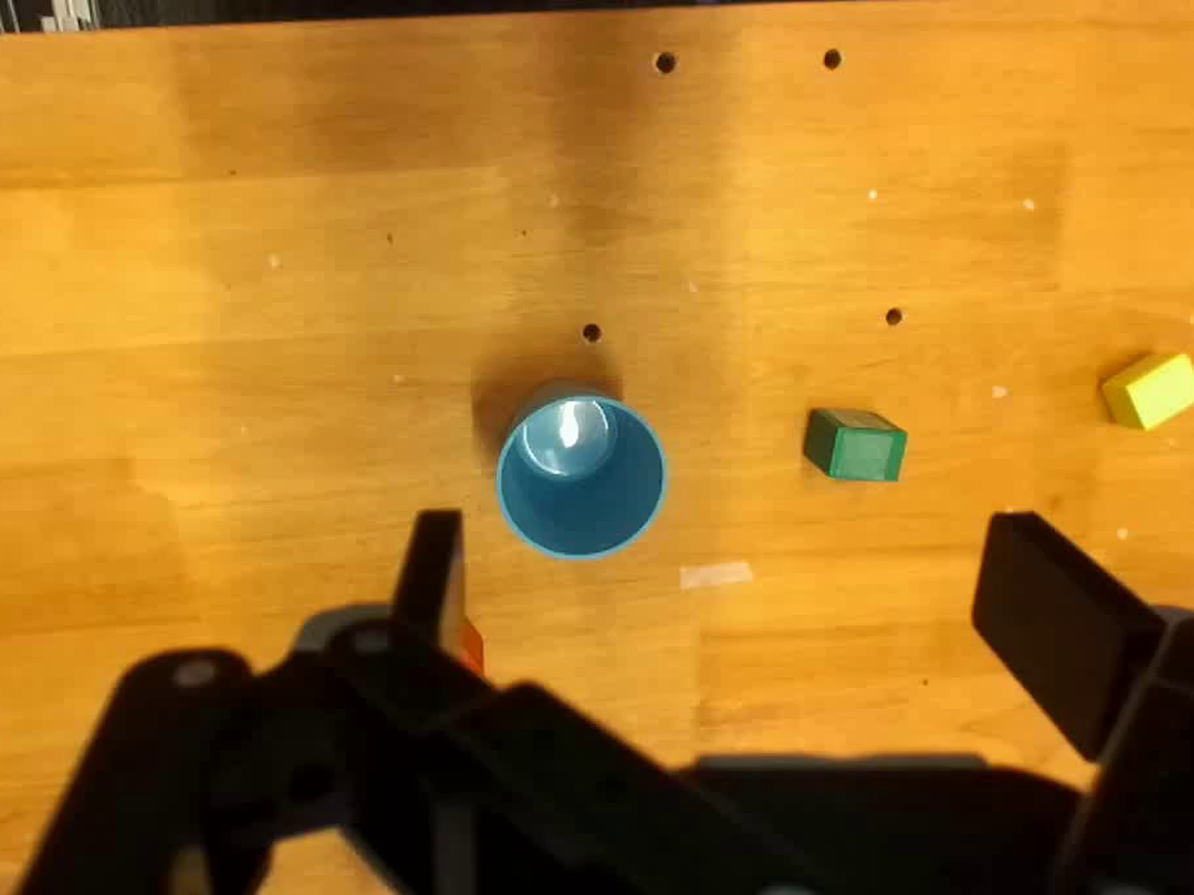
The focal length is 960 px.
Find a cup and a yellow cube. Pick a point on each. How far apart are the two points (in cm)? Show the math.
Cup: pixel (580, 467), depth ≈ 52.9 cm
Yellow cube: pixel (1154, 388), depth ≈ 51.7 cm
Gap across the image ≈ 31.2 cm
Depth gap = 52.9 - 51.7 = 1.2 cm
Distance = √(gap across the image² + depth gap²) = √(31.2² + 1.2²) = 31.2 cm
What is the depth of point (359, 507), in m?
0.523
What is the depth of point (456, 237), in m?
0.487
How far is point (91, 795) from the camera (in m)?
0.088
